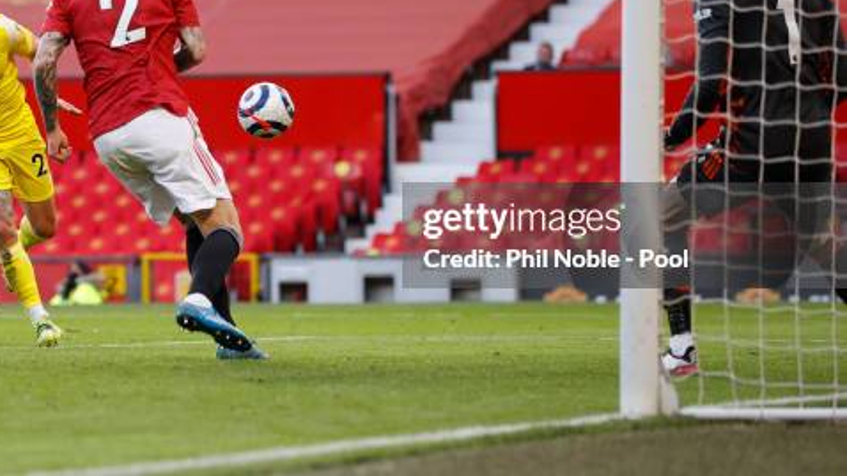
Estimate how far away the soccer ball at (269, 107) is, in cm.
1954.7
